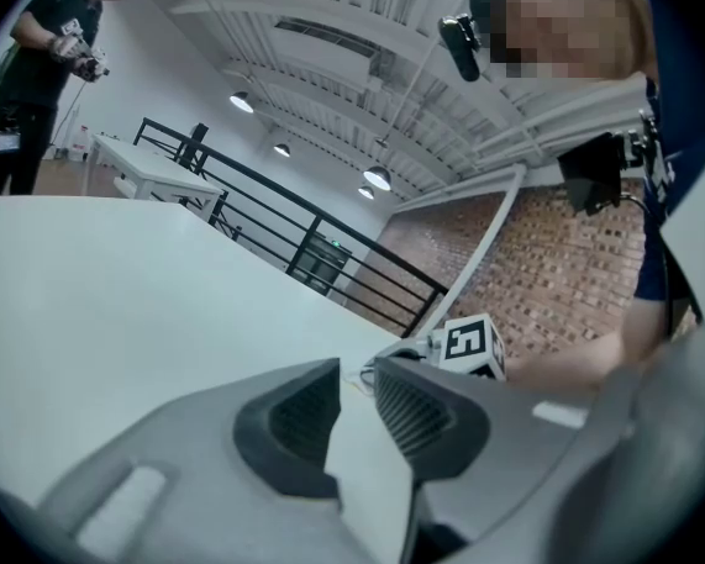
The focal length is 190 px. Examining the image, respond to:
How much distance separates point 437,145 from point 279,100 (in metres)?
3.62

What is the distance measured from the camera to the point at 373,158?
3818 mm

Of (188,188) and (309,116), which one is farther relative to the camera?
(309,116)

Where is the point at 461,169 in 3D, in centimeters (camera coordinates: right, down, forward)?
(183.0, -183.6, 252.8)

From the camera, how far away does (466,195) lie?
228.3 cm

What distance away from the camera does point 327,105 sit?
2218 mm

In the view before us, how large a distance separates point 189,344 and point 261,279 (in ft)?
0.74

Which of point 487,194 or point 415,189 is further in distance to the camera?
point 415,189

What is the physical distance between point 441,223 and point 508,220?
4.092 ft

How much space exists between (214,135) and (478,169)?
5.22 metres

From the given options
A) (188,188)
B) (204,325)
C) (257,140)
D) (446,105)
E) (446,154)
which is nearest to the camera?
(204,325)

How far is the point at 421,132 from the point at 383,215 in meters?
2.63

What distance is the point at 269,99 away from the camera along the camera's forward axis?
2.95 m

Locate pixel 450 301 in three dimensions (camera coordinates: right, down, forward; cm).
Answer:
(88.2, 18.8, 158.6)

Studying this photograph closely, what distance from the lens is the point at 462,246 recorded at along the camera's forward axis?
6.449 feet

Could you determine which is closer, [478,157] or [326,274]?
[478,157]

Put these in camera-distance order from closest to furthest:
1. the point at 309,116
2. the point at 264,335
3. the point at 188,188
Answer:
the point at 264,335 < the point at 188,188 < the point at 309,116

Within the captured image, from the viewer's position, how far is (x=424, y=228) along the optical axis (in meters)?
3.05

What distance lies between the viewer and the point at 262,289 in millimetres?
331

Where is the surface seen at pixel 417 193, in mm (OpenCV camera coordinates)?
(1627, -2167, 4139)

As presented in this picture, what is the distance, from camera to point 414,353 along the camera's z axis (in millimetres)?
256

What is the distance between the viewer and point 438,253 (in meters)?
2.33

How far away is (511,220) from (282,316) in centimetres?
202.4
